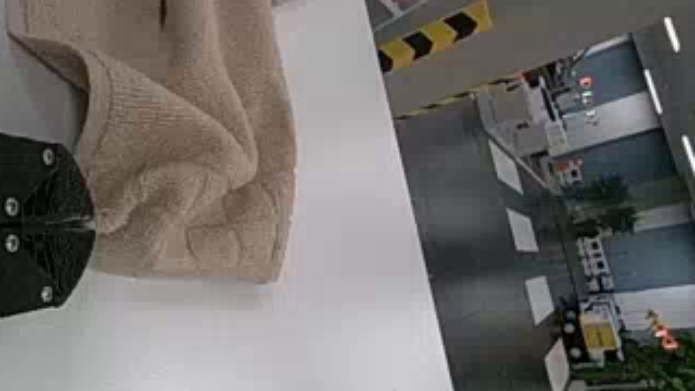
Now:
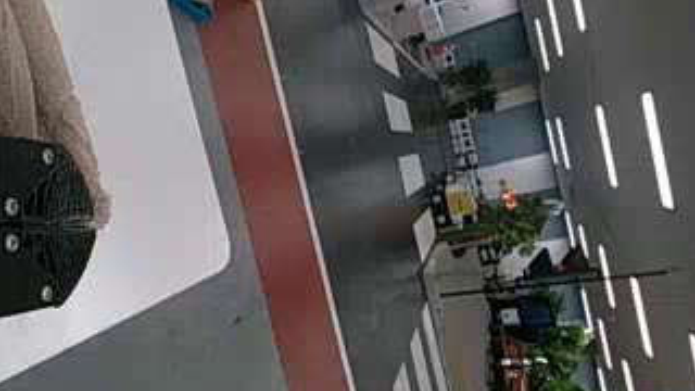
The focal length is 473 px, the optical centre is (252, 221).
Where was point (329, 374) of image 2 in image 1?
out of view
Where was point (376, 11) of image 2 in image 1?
[499, 129]
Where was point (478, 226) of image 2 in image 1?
[625, 367]
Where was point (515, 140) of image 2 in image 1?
[663, 265]
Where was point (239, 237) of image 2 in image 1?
hidden
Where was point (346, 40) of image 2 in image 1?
[469, 153]
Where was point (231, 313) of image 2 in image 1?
out of view
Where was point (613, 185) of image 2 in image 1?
out of view
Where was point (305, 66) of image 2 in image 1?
[431, 185]
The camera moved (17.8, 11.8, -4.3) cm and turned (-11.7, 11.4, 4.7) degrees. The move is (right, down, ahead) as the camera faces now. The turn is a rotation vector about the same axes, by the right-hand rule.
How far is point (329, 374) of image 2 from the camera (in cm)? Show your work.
In image 1: out of view, so can't triangulate
Depth ≈ 296.1 cm
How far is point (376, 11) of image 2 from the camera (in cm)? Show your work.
In image 1: (499, 129)
Lens distortion: small
Corrected for the turn = (499, 129) rotated by (11.7, -11.4, -4.7) degrees = (389, 18)
Parallax in x = 389 - 376 = 13 px
Pixels from centre = 389 - 252 = 137 px
Depth = (focal length × move right - pixels from centre × move ahead) / parallax = (473 × 17.8 - 137 × (-4.3)) / 13 = (8419.4 - (-589.1)) / 13 = 9008.5 / 13 = 693.0 cm
